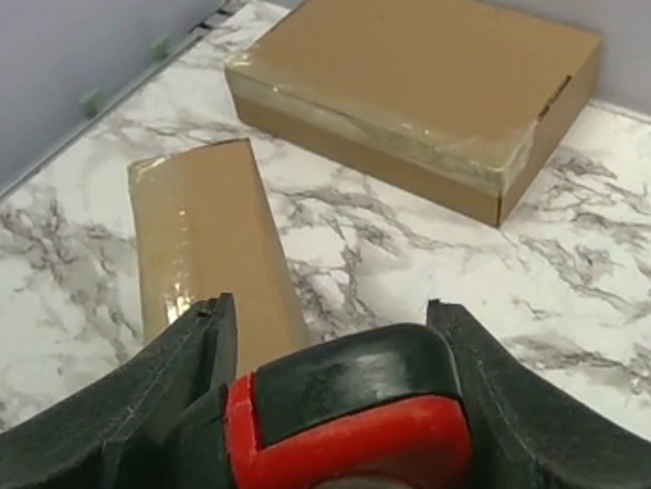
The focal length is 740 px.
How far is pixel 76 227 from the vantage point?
618 millimetres

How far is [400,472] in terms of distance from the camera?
0.088 m

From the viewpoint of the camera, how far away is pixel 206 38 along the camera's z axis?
0.773 m

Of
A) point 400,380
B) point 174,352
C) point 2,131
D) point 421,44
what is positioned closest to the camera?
point 400,380

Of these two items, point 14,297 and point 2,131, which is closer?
point 14,297

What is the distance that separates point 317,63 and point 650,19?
0.879ft

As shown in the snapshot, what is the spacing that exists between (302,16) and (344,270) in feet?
0.832

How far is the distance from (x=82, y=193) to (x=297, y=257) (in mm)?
209

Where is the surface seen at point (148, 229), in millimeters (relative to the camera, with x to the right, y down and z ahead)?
(-82, -7, 350)

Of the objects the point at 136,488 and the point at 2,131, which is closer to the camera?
the point at 136,488

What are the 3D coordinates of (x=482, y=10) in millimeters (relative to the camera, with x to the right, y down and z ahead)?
(137, -205, 634)

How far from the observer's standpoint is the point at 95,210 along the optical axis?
629 millimetres

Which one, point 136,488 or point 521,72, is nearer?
point 136,488

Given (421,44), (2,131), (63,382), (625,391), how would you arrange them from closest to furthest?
1. (625,391)
2. (63,382)
3. (421,44)
4. (2,131)

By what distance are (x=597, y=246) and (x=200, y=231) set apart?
0.320 metres

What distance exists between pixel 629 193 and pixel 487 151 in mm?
130

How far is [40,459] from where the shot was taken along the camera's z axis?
0.077m

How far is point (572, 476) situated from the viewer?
0.202ft

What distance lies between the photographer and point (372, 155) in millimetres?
589

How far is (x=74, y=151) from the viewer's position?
680 millimetres

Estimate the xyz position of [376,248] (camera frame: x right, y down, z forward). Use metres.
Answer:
(0.039, 0.003, 0.562)

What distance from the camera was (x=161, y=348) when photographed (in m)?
0.118

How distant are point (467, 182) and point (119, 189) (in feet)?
0.973
